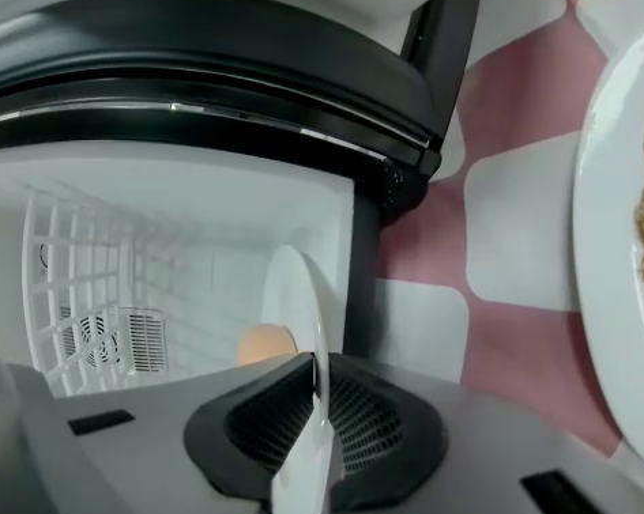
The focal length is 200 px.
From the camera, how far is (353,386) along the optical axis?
80 mm

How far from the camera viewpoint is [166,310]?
24.7cm

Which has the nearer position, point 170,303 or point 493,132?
point 493,132

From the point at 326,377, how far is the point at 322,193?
10.0 cm

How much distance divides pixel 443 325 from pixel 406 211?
8.0 cm

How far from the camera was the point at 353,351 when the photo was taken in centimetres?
12.0

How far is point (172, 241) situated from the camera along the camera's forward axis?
0.818 feet

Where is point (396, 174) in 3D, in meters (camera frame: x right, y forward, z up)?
(0.045, 0.116, 0.050)

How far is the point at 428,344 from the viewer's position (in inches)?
4.51

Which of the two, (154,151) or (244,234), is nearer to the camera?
(154,151)

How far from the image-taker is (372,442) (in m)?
0.064

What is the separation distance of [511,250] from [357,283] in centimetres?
8.3

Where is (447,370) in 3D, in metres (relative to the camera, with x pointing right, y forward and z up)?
(0.072, 0.100, -0.066)

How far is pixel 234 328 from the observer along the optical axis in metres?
0.283

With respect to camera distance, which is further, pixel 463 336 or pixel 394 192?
pixel 394 192

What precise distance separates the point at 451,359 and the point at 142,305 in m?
0.352

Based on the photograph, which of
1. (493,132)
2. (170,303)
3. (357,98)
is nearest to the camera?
(357,98)

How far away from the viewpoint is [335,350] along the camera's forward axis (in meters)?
0.121

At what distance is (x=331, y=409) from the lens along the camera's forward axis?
0.095 m

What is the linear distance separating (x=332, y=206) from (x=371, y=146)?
4.6cm

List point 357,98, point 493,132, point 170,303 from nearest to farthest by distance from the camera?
point 357,98
point 493,132
point 170,303

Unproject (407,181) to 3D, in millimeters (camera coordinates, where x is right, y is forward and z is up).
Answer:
(49, 110, 43)

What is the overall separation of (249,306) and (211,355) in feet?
0.317
